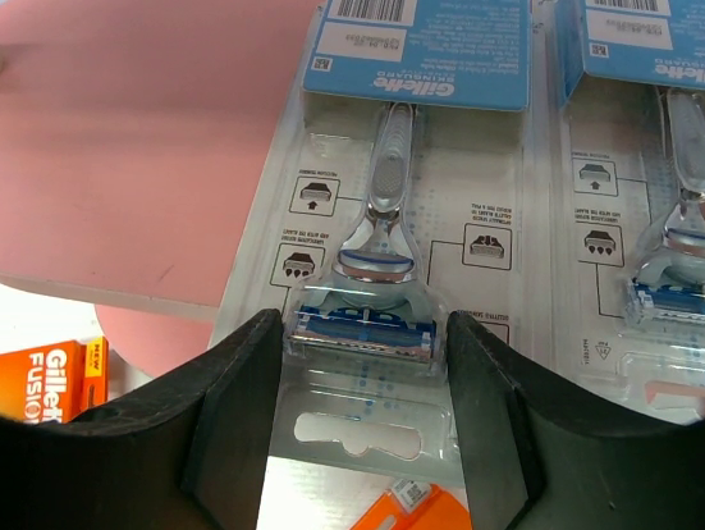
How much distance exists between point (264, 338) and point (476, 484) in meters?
0.058

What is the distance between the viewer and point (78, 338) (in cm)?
36.4

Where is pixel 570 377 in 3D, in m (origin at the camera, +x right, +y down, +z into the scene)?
(0.065, 0.033, 0.149)

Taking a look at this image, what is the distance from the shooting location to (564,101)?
0.644 feet

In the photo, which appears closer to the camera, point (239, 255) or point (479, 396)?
point (479, 396)

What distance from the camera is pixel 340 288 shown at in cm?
14.9

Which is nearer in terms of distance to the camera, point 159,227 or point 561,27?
point 159,227

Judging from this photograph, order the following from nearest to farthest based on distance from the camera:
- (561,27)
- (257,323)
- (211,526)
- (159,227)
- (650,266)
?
(211,526)
(257,323)
(650,266)
(159,227)
(561,27)

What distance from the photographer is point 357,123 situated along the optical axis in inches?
7.35

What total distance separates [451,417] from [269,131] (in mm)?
126

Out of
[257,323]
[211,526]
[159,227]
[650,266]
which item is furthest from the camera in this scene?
[159,227]

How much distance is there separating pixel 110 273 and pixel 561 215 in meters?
0.156

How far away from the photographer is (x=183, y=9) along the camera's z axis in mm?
230

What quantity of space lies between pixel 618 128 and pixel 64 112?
0.221 m

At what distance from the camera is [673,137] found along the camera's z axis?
0.562 ft

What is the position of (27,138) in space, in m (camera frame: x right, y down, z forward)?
(-0.127, -0.049, 0.197)

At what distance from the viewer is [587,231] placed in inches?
6.79

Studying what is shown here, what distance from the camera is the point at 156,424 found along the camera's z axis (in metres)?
0.066

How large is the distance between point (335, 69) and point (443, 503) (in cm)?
24.1

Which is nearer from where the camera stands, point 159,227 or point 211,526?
point 211,526

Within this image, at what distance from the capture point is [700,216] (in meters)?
0.161

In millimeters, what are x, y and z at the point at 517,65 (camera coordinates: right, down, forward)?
(60, -72, 178)

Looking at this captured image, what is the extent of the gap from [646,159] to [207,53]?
0.183 meters
